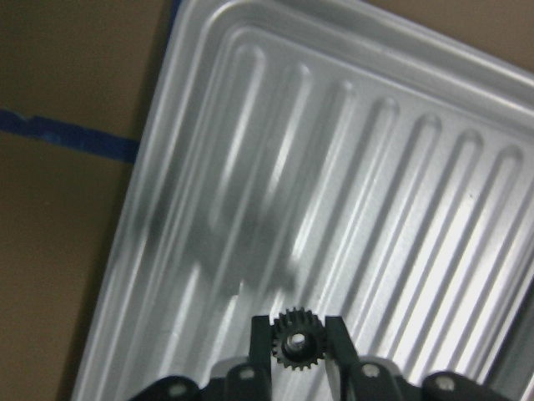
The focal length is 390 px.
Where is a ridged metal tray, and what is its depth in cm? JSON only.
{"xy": [335, 164], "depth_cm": 16.6}
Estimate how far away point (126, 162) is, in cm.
16.3
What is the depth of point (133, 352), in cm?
17.7
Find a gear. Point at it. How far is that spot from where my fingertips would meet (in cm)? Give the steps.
Where the fingertips would meet: pixel (297, 341), depth: about 16.0 cm
Gear: pixel (299, 334), depth: about 14.8 cm
Forward = object depth - fingertip depth = 14.8 - 16.0 = -1.2 cm
Right of the fingertips: about 0.0 cm
Down from the fingertips: about -0.7 cm
Total distance = sqrt(forward^2 + right^2 + down^2) = sqrt((-1.2)^2 + 0.0^2 + (-0.7)^2) = 1.4 cm
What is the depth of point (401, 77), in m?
0.16
